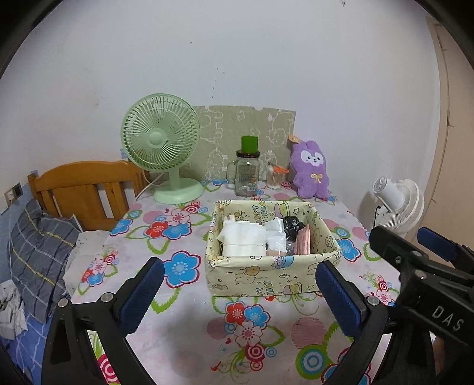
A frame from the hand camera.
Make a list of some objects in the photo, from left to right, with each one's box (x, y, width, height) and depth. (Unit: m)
- green electric fan: [121, 94, 83, 110], 0.381 m
- glass jar mug: [226, 150, 34, 47], 0.548 m
- cotton swab container: [266, 162, 23, 27], 0.615 m
- black plastic bag: [282, 216, 23, 26], 0.335 m
- purple plush toy: [290, 141, 39, 58], 0.568 m
- pink packet: [294, 224, 16, 31], 0.300 m

